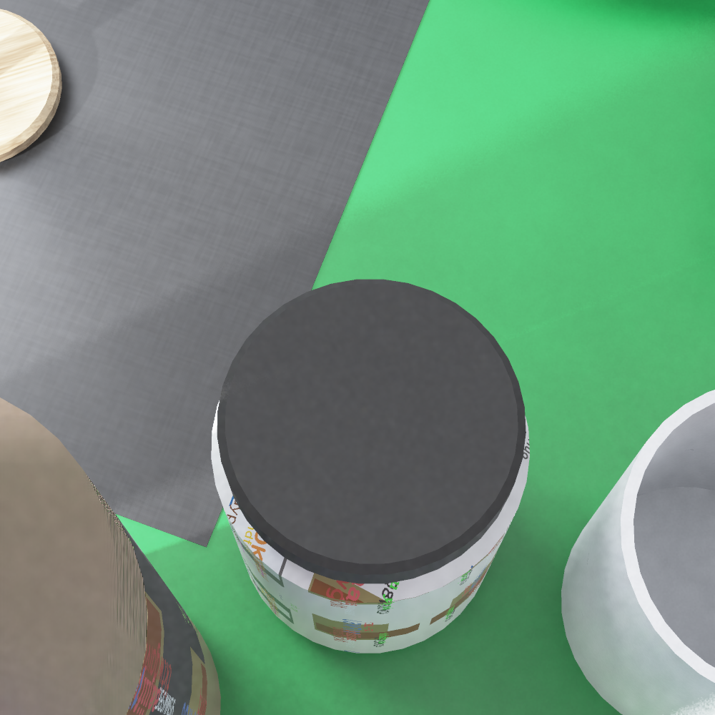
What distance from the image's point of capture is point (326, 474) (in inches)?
11.93

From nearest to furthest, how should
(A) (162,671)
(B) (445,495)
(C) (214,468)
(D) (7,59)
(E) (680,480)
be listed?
(A) (162,671) < (B) (445,495) < (C) (214,468) < (E) (680,480) < (D) (7,59)

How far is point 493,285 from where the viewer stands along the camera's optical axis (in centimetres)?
44.1

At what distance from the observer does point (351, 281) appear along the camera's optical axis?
0.320 m

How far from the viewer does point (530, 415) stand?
426 mm

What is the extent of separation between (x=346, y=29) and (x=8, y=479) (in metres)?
0.302

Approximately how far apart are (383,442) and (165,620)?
0.203 feet

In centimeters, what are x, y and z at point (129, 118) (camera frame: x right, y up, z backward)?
(-7.7, 8.1, -46.1)

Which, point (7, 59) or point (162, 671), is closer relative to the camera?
point (162, 671)

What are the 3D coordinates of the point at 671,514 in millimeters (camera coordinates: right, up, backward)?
(94, -47, -412)

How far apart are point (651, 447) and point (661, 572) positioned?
9.5 cm

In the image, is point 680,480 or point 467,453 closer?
point 467,453

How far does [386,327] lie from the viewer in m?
0.315

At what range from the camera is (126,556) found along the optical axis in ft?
0.790

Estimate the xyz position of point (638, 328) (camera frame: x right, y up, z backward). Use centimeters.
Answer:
(9.0, 0.9, -43.6)

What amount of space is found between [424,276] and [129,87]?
12.1 cm

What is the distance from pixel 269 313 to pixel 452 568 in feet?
0.482

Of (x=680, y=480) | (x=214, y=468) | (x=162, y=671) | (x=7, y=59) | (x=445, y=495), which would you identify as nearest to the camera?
(x=162, y=671)

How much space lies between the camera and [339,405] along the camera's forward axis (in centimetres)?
30.8

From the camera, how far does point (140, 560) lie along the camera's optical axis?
0.871ft

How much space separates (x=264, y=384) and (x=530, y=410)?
0.457 feet

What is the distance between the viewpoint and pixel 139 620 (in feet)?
0.809
